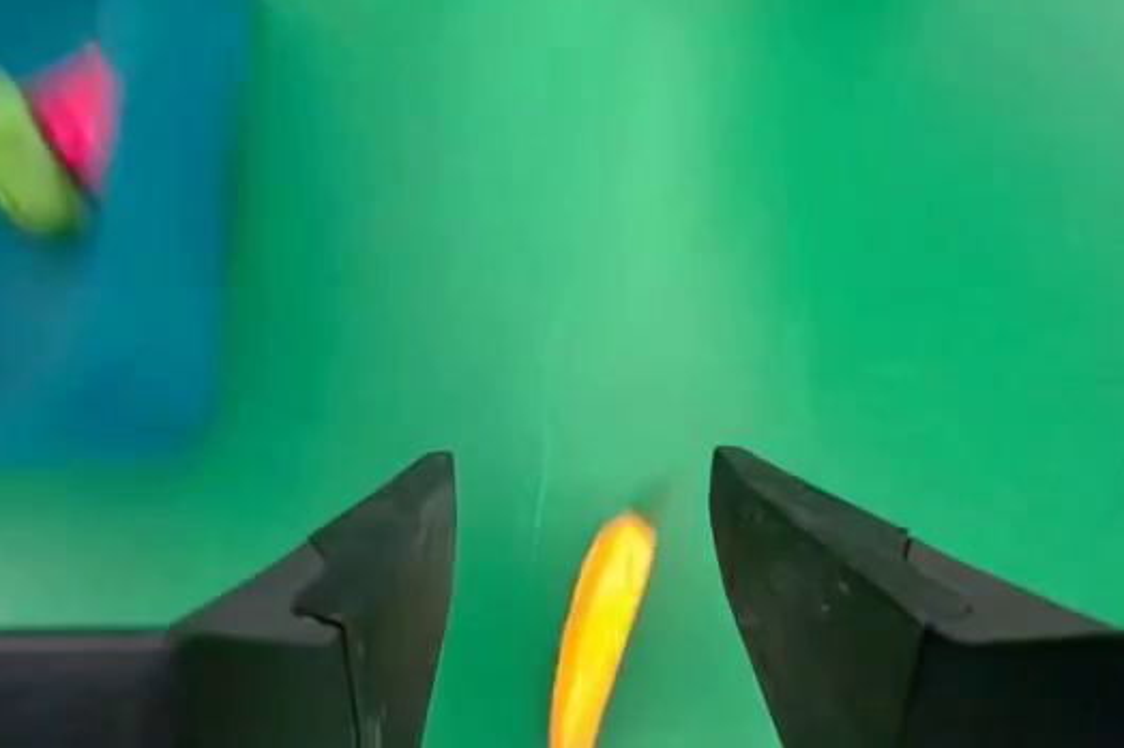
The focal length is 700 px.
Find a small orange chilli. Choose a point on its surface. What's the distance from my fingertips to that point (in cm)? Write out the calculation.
Where the fingertips would meet: at (576, 479), depth ≈ 10.9 cm
Small orange chilli: at (603, 620), depth ≈ 16.1 cm
Ahead = object depth − fingertip depth = 16.1 − 10.9 = 5.2 cm
Right of the fingertips ≈ 1.1 cm
Down from the fingertips ≈ 4.2 cm
Total distance = √(ahead² + right² + down²) = √(5.2² + 1.1² + 4.2²) = 6.8 cm
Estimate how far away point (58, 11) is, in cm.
22.2
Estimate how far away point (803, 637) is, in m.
0.080
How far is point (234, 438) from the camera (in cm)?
18.2
